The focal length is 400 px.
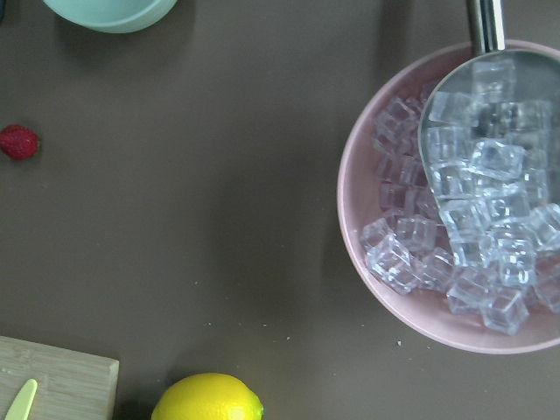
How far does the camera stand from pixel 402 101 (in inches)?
11.49

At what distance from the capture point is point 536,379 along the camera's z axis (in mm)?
352

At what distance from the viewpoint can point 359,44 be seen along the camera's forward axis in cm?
36.1

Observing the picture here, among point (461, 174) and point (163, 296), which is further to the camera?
point (163, 296)

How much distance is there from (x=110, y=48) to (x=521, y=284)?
1.294 feet

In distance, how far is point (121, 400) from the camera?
1.259 ft

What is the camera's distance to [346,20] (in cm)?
36.2

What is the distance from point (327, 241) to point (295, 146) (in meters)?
0.091

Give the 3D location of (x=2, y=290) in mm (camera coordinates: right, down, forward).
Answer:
(-273, 80, 394)

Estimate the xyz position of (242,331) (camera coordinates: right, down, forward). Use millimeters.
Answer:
(-35, 113, 374)

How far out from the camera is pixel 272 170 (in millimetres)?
370

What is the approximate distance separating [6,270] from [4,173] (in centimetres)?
9.5

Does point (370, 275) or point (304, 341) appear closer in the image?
point (370, 275)

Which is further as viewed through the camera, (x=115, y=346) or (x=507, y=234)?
(x=115, y=346)

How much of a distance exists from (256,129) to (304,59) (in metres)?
0.076

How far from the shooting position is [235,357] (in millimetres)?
374

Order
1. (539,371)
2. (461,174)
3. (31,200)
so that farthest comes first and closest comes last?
(31,200)
(539,371)
(461,174)

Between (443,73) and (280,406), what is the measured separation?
31.0 centimetres

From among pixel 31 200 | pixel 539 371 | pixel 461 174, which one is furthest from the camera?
pixel 31 200

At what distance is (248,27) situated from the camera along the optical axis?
0.371 metres

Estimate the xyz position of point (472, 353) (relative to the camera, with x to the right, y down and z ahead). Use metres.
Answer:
(0.168, 0.128, 0.356)

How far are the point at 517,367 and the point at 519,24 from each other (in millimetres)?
299

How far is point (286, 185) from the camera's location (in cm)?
36.9
